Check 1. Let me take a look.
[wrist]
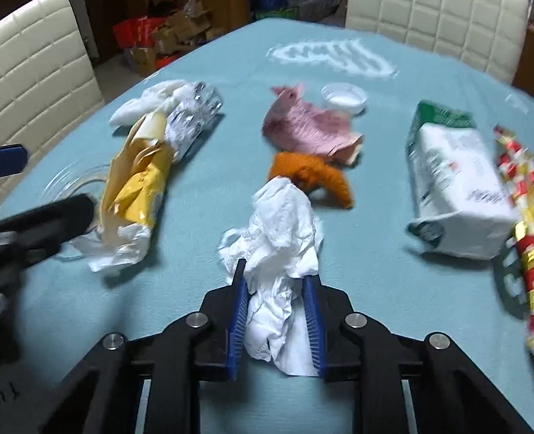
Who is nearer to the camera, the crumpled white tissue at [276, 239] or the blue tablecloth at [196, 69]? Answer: the crumpled white tissue
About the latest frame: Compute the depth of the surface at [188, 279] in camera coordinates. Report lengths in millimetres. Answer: 133mm
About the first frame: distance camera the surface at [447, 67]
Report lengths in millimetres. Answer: 304mm
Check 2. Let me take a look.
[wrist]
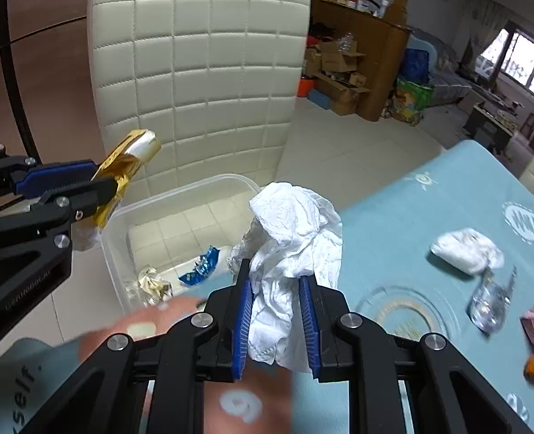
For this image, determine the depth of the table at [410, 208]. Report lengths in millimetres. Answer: 259mm
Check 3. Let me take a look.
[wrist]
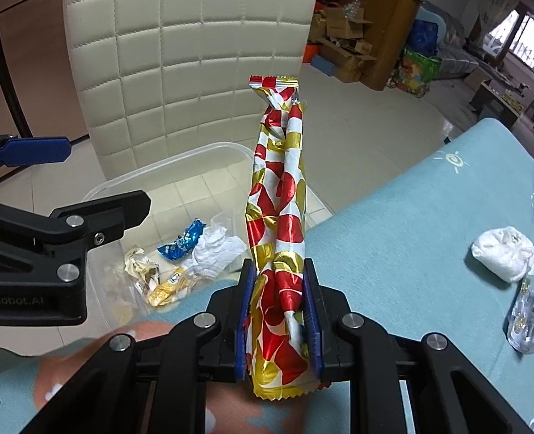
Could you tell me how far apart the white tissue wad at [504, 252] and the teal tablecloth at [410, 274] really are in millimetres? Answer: 87mm
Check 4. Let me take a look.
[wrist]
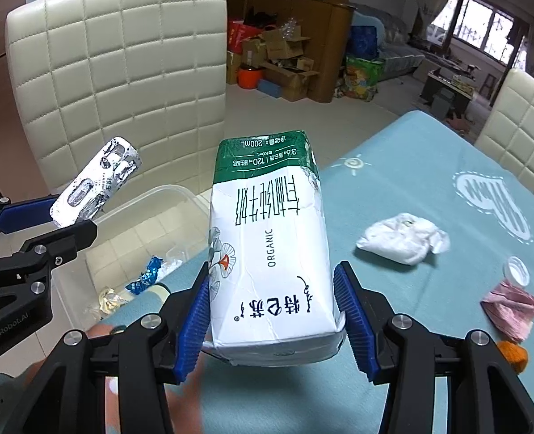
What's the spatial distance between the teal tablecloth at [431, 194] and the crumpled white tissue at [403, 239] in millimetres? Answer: 126mm
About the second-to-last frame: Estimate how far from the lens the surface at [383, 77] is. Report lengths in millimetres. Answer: 1844mm
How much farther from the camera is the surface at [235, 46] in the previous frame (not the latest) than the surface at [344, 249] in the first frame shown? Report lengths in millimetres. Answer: 227mm
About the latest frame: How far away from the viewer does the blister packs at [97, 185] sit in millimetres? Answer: 150mm
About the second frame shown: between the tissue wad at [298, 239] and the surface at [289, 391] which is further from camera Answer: the surface at [289, 391]
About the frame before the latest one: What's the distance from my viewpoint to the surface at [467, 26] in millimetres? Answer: 3193mm
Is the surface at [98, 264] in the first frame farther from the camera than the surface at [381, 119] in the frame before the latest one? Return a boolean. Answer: false
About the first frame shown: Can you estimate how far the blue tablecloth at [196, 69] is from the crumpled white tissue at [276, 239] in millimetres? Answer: 276mm
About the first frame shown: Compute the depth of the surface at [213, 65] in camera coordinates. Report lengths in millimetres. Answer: 294mm
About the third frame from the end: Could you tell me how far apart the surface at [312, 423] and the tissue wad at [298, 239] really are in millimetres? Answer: 111mm
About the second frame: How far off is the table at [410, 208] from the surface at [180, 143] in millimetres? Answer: 398mm
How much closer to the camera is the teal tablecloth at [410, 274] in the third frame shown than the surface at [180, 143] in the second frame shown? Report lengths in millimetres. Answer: 327mm
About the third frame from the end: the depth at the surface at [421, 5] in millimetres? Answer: 2549mm
